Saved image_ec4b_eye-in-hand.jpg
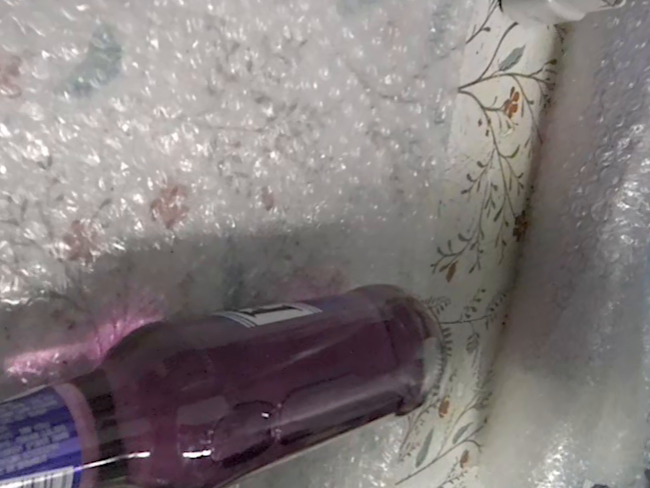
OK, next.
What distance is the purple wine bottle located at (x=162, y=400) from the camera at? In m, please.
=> 0.179 metres, roughly.
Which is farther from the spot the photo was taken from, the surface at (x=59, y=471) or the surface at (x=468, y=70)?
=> The surface at (x=468, y=70), I'd say.
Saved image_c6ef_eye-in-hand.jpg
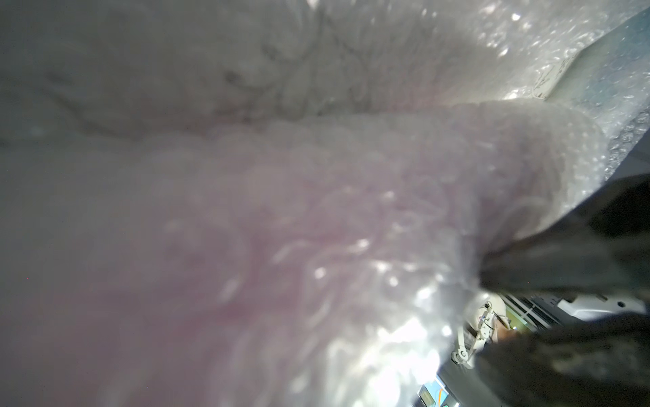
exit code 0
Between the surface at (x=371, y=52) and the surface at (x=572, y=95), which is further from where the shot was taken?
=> The surface at (x=572, y=95) is further away.
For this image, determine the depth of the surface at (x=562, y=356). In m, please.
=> The camera is 0.067 metres from the surface at (x=562, y=356).
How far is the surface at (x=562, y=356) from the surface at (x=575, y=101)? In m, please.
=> approx 0.280 metres
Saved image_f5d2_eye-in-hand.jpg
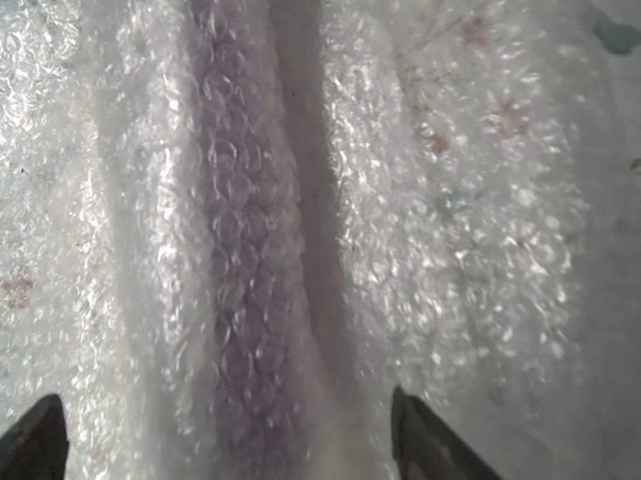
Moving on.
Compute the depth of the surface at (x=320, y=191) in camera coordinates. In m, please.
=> 0.181 metres, roughly.
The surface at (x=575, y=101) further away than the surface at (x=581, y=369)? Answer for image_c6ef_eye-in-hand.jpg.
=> Yep.
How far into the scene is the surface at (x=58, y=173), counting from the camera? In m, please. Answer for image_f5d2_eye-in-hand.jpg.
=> I'd say 0.176 metres.
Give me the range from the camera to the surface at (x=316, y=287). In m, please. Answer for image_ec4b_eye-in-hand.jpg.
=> I'd say 0.293 metres.
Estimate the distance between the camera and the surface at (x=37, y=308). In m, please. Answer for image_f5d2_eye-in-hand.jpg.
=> About 0.177 metres from the camera.
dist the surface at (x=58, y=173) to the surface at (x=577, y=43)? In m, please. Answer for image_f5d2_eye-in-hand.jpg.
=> Roughly 0.231 metres in a straight line.
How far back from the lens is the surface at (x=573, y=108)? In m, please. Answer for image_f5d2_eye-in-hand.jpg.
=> 0.184 metres from the camera.
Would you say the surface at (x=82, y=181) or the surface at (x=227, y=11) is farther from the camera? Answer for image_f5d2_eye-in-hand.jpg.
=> The surface at (x=82, y=181) is more distant.
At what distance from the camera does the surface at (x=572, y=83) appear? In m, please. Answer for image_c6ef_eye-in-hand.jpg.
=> It's roughly 0.227 metres from the lens.
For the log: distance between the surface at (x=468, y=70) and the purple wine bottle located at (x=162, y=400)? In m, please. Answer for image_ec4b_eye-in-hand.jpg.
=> Around 0.245 metres, point to point.
